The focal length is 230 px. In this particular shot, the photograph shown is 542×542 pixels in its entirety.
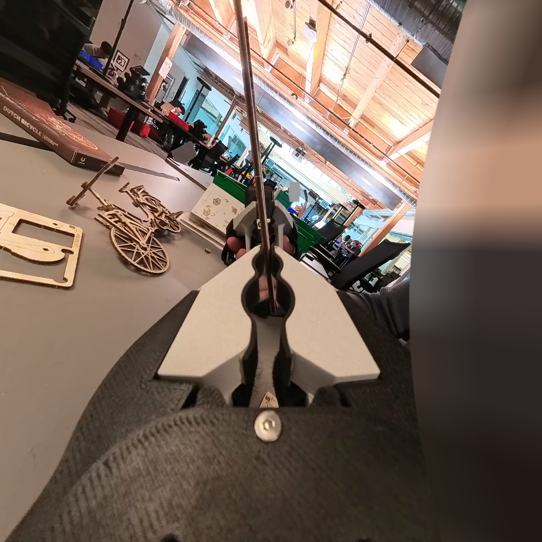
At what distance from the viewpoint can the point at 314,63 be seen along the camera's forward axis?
14.038 feet

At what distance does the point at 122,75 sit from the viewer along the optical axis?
10.600 feet

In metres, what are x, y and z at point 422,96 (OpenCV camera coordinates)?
(2.441, -2.805, 3.665)

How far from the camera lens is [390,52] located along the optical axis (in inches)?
114.64

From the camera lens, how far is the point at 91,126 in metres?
3.41

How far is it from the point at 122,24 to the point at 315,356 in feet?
12.06

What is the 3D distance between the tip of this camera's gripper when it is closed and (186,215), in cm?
34.2

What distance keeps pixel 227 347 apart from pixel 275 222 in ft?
0.57

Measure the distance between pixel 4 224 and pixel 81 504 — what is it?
228 millimetres

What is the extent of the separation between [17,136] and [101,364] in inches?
14.69

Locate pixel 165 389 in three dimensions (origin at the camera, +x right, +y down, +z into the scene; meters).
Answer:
(-0.028, 0.032, 0.061)

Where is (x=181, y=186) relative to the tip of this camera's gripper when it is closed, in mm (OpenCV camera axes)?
(-255, -226, 493)

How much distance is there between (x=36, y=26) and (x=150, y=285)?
216.0 cm

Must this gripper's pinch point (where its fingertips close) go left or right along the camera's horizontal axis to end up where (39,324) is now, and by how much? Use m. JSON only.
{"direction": "left", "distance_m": 0.137}

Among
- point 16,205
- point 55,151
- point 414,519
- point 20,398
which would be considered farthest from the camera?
point 55,151

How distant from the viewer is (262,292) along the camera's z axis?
29.3 centimetres

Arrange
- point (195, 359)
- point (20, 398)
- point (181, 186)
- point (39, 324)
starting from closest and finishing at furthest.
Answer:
point (195, 359) → point (20, 398) → point (39, 324) → point (181, 186)

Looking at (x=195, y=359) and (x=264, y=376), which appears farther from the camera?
(x=264, y=376)

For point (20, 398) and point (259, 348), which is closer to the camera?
point (20, 398)

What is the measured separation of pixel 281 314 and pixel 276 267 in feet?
0.75

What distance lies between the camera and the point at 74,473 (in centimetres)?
4.6

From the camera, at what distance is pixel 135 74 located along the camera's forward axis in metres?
2.68

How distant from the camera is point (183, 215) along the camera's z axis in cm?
43.0

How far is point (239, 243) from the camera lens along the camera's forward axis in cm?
29.1

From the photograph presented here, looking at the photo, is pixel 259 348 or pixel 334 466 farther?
pixel 259 348

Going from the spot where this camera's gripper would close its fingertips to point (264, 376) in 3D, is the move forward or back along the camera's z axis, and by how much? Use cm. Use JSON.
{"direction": "forward", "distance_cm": 6.5}

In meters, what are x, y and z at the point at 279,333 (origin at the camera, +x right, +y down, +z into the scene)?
(0.011, 0.083, 0.304)
